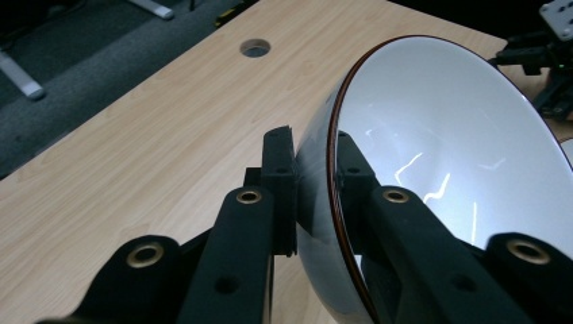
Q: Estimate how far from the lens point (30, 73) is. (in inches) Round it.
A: 57 inches
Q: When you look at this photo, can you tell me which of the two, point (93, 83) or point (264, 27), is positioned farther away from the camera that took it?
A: point (93, 83)
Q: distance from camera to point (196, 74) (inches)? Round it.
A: 17 inches
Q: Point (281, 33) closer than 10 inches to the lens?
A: no
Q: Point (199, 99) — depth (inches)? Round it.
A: 16 inches
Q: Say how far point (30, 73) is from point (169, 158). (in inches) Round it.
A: 64 inches
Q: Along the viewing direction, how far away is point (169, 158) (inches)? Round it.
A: 14 inches
